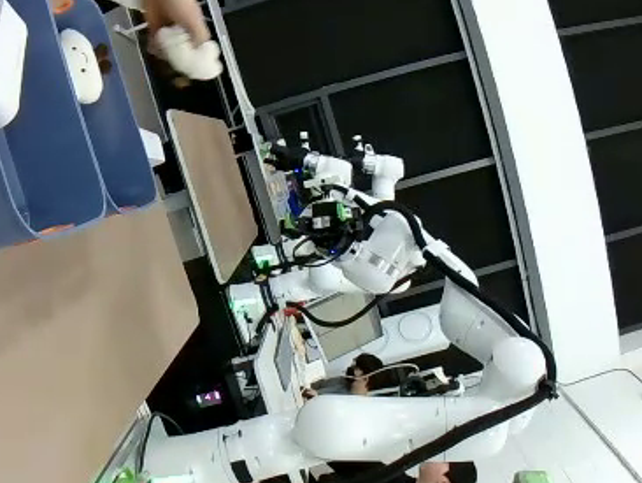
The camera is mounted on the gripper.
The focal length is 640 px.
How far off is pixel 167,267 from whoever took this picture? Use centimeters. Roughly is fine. Pixel 167,267 sits about 107 cm away.
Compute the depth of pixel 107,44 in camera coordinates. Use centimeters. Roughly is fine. It's 78 cm away.
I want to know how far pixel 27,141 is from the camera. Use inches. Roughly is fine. That's 23 in.
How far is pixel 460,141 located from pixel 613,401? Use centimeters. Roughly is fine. roughly 174 cm
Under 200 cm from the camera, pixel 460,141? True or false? false
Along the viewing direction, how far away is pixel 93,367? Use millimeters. I'd estimate 663 mm.
